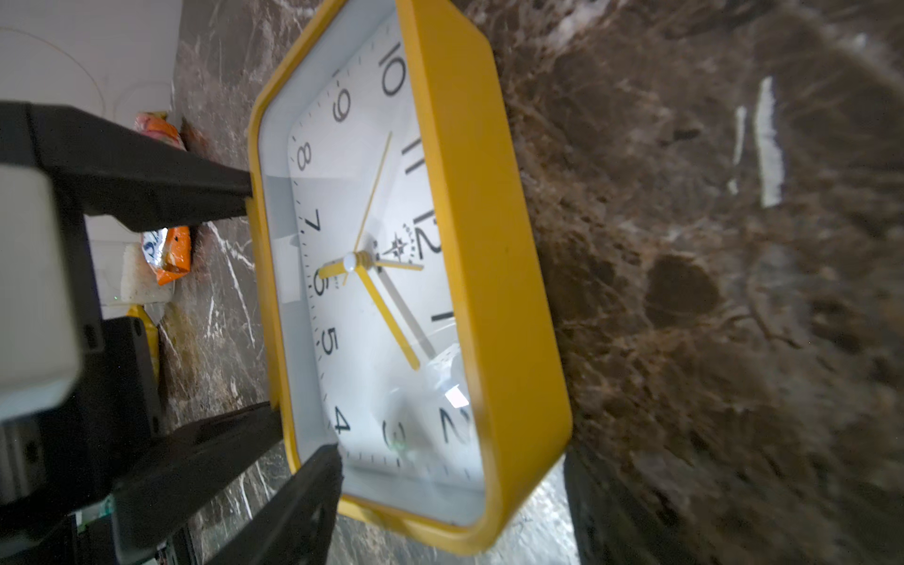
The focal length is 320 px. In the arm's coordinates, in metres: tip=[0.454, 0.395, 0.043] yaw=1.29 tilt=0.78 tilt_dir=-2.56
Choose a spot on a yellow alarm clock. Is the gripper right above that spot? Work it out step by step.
Yellow alarm clock: at (415, 369)
Going straight down, the gripper lands at: (452, 460)
Error right in the image: about -0.009 m
Error up in the image: about 0.025 m
Image right, in the arm's axes = (cos(yaw), sin(yaw)) = (cos(1.29), sin(1.29)) = (0.277, 0.961)
Image up, in the arm's axes = (-sin(yaw), cos(yaw)) = (-0.961, 0.277)
Move = error right * image right + error up * image up = -0.009 * (0.277, 0.961) + 0.025 * (-0.961, 0.277) = (-0.027, -0.002) m
New position = tip + move = (0.454, 0.395) + (-0.027, -0.002) = (0.427, 0.393) m
Length of the move = sqrt((-0.027)^2 + (-0.002)^2) = 0.027 m
Lined up (within 0.02 m)? 0.027 >= 0.02, so no
